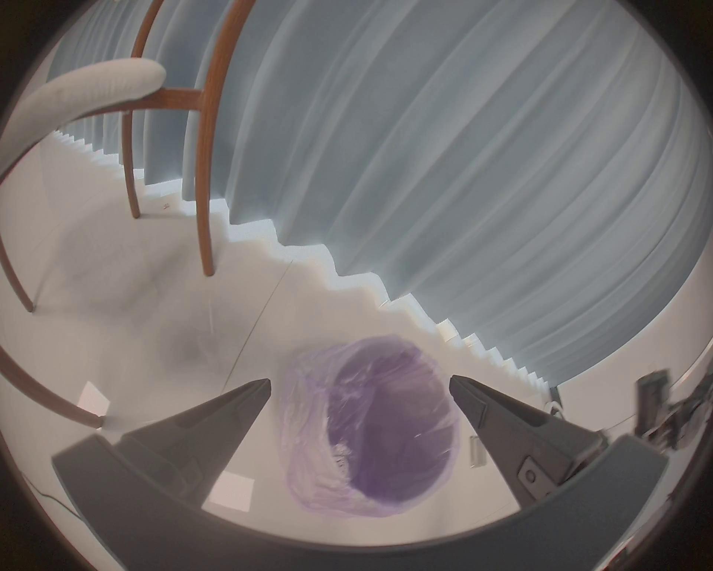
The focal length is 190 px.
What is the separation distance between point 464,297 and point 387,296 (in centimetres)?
27.0

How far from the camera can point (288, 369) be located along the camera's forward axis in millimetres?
391

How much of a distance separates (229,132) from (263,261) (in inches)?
14.49

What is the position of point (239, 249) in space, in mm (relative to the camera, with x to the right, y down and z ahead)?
(-337, -105, 497)

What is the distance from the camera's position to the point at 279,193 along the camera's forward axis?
47.0cm

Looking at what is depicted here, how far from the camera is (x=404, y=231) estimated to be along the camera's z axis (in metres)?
0.556

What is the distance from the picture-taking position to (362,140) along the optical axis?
1.213 feet

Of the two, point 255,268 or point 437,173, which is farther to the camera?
point 255,268

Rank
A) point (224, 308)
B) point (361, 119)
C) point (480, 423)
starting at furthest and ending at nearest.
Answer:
1. point (224, 308)
2. point (361, 119)
3. point (480, 423)

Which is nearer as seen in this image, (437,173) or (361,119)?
(361,119)

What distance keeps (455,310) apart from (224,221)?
833 mm

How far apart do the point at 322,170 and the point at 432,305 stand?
0.573 metres

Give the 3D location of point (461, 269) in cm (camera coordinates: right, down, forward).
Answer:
(34.8, -5.5, 59.3)

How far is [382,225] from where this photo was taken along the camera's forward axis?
1.557ft

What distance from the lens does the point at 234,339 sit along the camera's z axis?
364 millimetres

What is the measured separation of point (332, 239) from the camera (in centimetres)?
57.1

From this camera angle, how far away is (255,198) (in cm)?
47.5

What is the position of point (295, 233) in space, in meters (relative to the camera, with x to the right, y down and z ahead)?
(-0.178, -0.151, 0.531)

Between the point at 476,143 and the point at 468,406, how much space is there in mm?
524

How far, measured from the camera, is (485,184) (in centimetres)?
38.5

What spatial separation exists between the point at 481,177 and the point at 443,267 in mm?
312

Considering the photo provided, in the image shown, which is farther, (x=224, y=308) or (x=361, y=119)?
(x=224, y=308)

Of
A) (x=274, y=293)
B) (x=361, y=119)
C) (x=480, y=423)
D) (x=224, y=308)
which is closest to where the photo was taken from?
(x=480, y=423)
